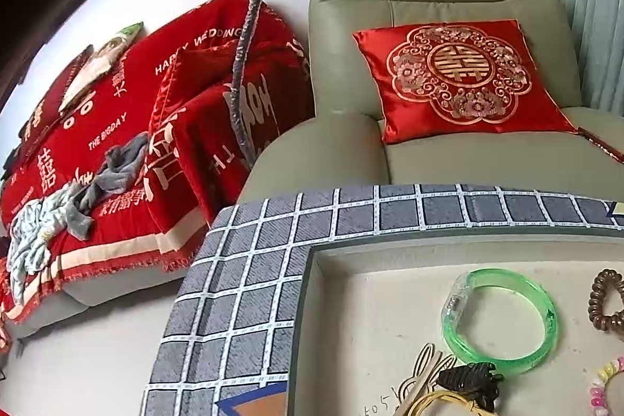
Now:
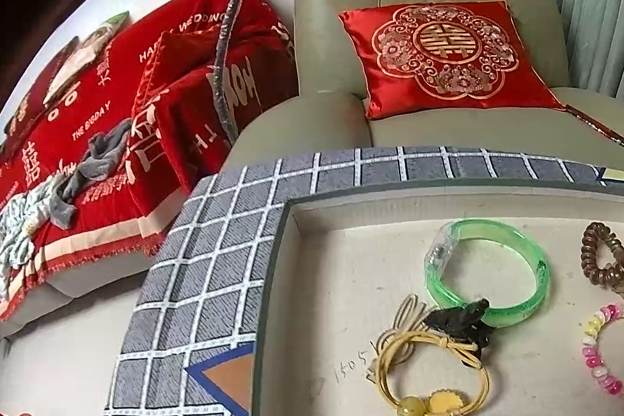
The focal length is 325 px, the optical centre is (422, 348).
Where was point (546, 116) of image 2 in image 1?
[559, 141]
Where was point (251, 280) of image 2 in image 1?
[277, 321]
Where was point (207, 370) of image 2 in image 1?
[237, 406]
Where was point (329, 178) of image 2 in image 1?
[349, 216]
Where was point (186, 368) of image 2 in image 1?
[216, 403]
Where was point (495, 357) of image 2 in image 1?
[505, 406]
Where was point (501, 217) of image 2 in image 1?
[514, 262]
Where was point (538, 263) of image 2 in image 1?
[547, 313]
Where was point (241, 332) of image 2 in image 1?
[269, 372]
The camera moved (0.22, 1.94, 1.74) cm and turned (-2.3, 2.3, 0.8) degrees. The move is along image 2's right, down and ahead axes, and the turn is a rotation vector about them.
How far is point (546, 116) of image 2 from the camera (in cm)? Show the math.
Same point in image 1: (559, 141)
Lens distortion: too large to triangulate
Depth ≈ 48.5 cm
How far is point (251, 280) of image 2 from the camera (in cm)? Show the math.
Same point in image 1: (277, 321)
Lens distortion: too large to triangulate
Depth ≈ 19.8 cm
